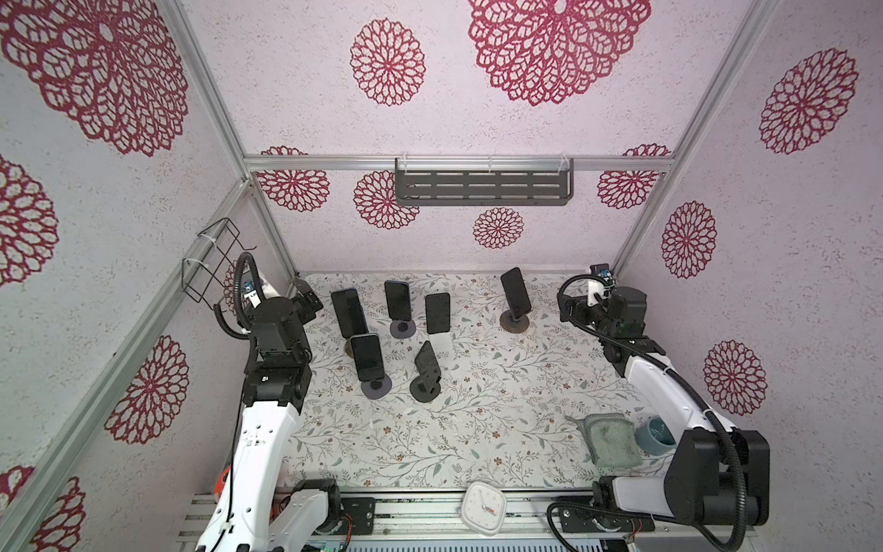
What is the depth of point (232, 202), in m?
0.897
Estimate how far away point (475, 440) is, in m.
0.865
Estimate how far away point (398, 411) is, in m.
0.917
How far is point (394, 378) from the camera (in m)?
0.978
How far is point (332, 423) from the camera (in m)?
0.893
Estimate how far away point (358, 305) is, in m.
0.944
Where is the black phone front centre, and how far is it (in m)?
(427, 364), 0.875 m
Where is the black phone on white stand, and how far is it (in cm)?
(436, 302), 96.0 cm
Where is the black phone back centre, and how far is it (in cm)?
(399, 303), 99.6 cm
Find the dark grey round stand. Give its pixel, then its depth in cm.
(424, 389), 88.6 cm
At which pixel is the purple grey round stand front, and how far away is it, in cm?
(374, 389), 95.2 cm
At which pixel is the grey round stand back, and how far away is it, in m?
(402, 330), 1.084 m
